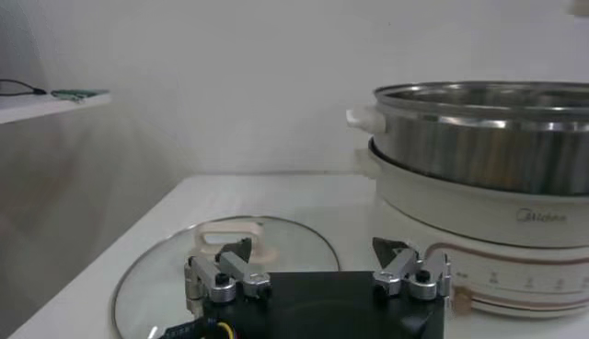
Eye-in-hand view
how wide is the handle at (364, 118), more than 0.08 metres? (Y/N)
N.
What's the distance from my viewpoint to the handle at (364, 118)?
The handle at (364, 118) is at a depth of 0.360 metres.
